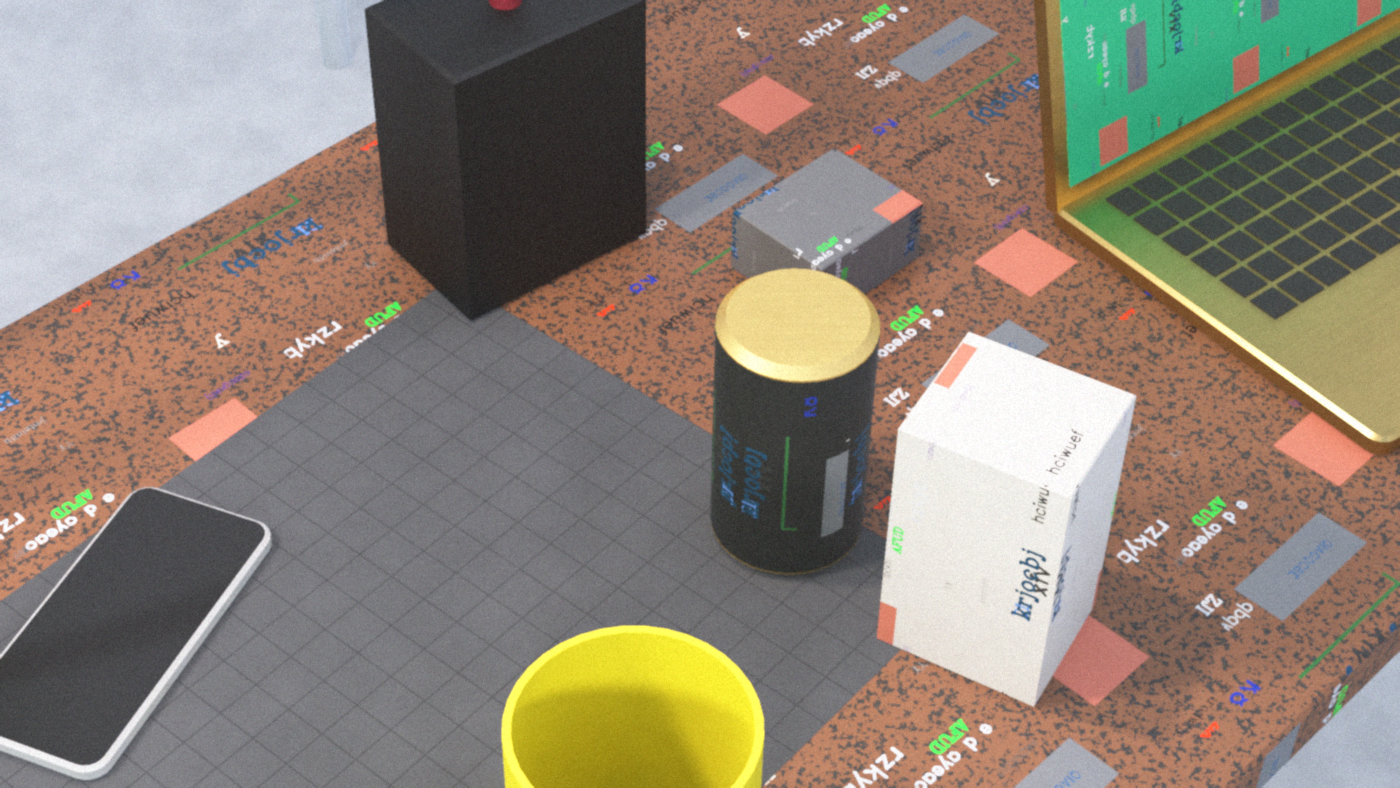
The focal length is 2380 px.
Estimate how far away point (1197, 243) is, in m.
1.156
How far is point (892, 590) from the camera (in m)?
0.966
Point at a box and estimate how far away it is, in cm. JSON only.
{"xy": [829, 224], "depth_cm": 112.6}
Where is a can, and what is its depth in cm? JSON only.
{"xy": [792, 419], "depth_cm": 94.6}
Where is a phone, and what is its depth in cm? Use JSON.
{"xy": [122, 629], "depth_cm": 97.8}
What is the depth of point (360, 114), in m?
2.227
